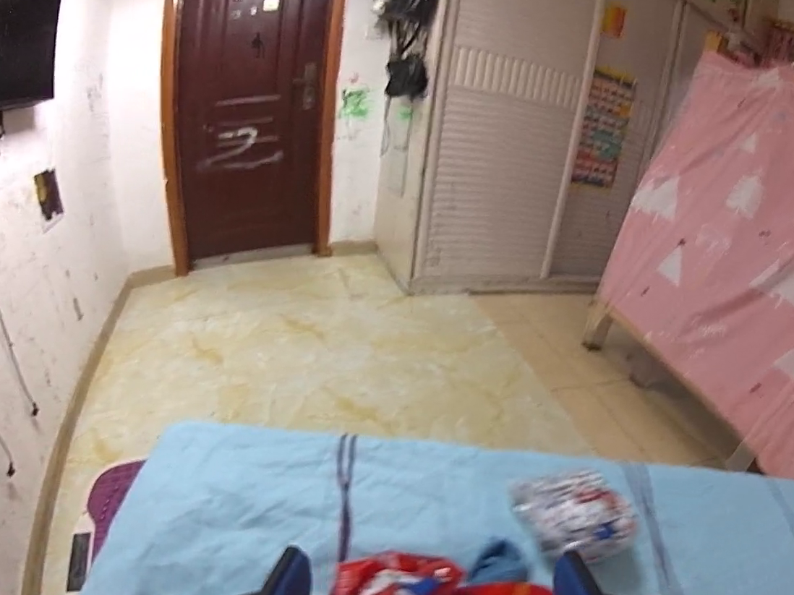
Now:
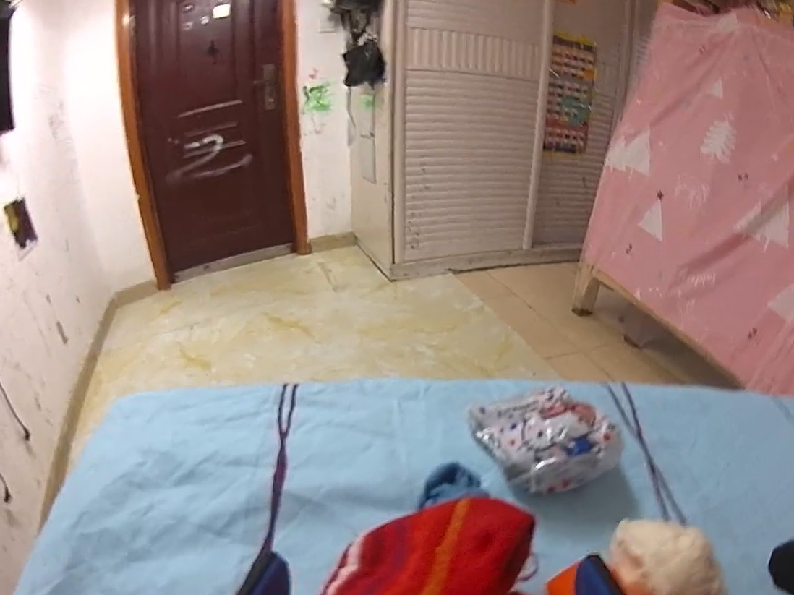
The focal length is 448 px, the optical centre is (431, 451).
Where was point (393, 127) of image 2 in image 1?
[427, 143]
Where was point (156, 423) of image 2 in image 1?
[218, 459]
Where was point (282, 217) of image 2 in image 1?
[306, 218]
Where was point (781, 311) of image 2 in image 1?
[786, 369]
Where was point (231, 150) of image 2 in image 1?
[264, 144]
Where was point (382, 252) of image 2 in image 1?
[402, 265]
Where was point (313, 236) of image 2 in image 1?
[334, 239]
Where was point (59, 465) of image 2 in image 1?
[63, 443]
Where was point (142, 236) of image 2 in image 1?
[165, 220]
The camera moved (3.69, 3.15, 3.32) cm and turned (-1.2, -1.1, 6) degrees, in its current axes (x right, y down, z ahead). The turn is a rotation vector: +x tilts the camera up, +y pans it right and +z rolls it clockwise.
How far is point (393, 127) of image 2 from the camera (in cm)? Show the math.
In image 1: (427, 143)
Lens distortion: too large to triangulate
Depth by eye ≈ 149.1 cm
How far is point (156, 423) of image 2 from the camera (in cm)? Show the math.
In image 1: (218, 459)
Lens distortion: too large to triangulate
Depth by eye ≈ 23.9 cm
